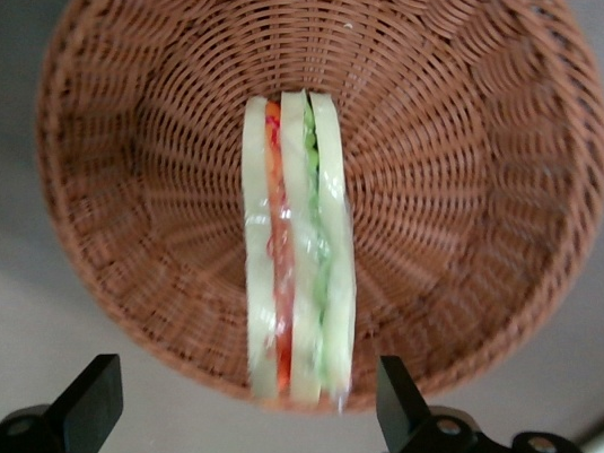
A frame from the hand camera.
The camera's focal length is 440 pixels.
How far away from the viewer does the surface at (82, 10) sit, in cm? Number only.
20
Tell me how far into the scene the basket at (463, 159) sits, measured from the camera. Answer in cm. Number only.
25
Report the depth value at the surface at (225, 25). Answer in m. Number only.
0.23
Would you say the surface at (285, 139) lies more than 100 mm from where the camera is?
Yes
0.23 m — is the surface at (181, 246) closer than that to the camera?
No
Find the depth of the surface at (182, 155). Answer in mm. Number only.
264
